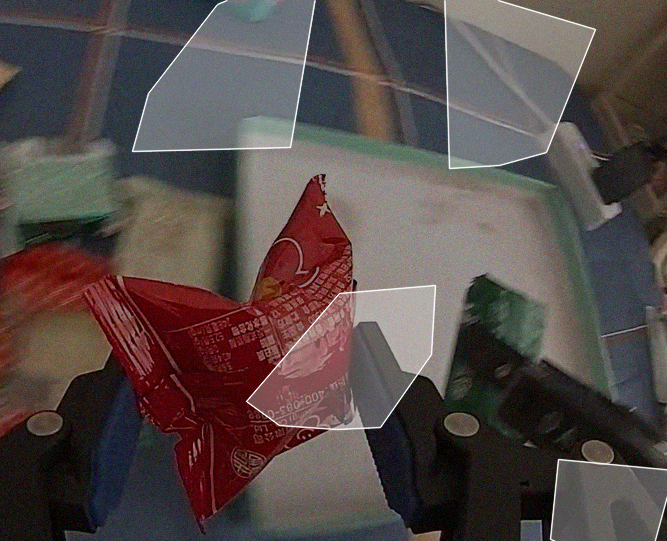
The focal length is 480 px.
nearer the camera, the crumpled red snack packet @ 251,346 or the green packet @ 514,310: crumpled red snack packet
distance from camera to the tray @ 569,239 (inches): 15.4
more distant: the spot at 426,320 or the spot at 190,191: spot at 426,320
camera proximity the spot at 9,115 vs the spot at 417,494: spot at 417,494
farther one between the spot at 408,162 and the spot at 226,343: spot at 408,162
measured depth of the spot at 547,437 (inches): 5.2
